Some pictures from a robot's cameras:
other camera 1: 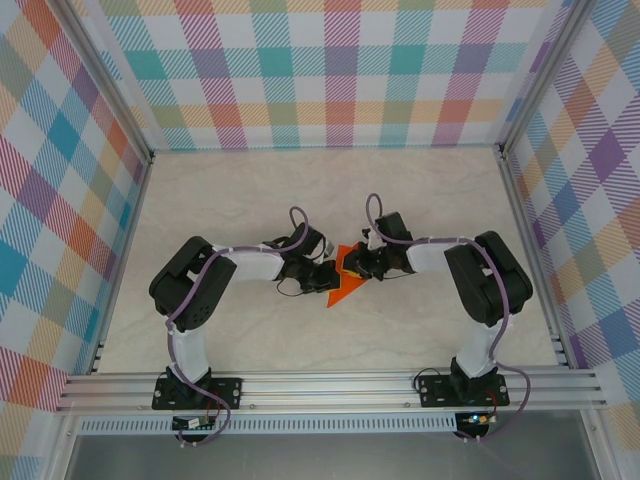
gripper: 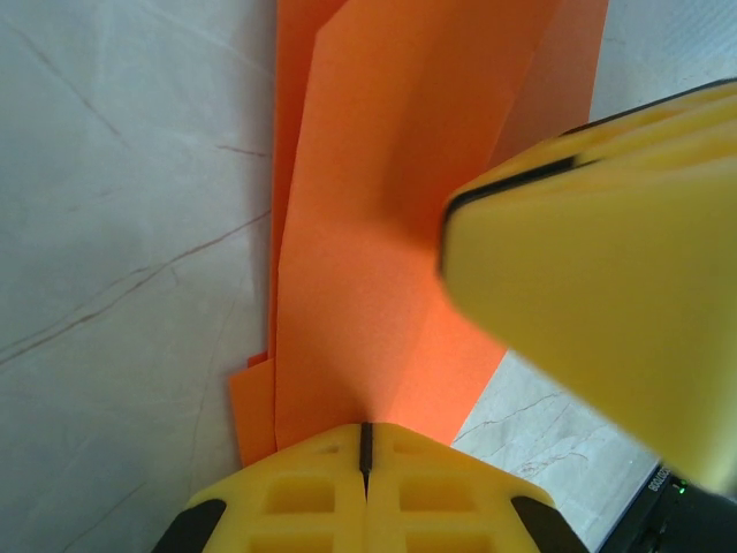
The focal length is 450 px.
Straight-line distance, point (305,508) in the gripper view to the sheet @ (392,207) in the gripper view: 5.1 centimeters.
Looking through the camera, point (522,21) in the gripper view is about 8.7 centimeters away.
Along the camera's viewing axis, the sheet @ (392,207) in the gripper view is 7.9 centimeters out.
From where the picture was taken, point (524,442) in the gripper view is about 15.5 centimeters away.
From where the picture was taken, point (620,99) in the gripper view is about 12.7 centimeters away.
